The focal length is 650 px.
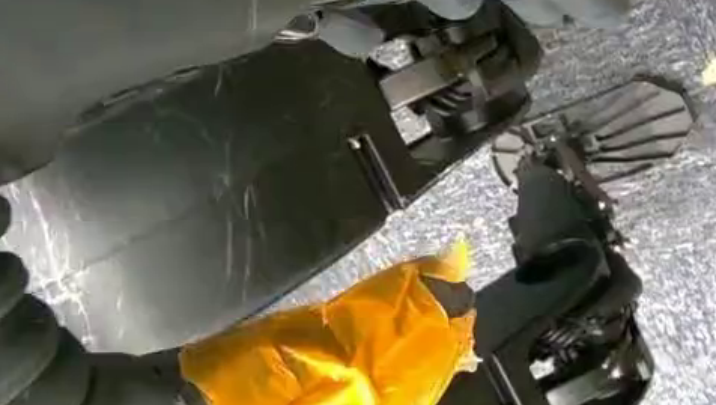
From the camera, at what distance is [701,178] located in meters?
0.822

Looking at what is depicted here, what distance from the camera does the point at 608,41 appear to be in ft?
2.643

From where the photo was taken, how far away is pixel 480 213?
3.297 ft

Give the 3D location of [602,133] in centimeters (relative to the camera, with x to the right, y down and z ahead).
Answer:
(33.4, -9.5, 84.4)

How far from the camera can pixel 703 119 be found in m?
0.785

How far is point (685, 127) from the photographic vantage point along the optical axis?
2.591 feet

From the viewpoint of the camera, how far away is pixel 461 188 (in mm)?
1004

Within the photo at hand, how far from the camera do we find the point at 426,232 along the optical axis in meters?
1.083

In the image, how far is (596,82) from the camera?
0.838 m

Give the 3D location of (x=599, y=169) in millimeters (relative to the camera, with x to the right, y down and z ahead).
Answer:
(339, -46, 870)

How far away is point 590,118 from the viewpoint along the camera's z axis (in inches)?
33.21

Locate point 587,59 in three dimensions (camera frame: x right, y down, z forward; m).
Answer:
(0.308, -0.193, 0.832)
